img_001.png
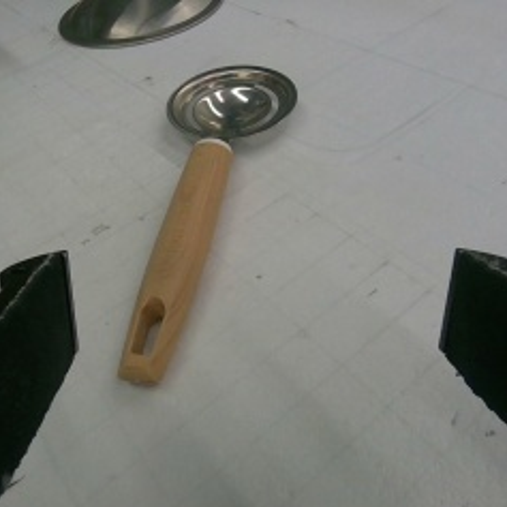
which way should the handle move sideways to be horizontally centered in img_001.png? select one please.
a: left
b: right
b
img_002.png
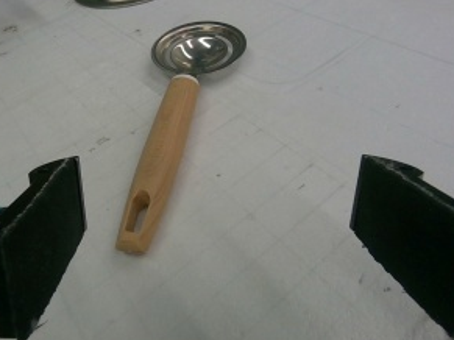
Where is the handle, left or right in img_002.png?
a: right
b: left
b
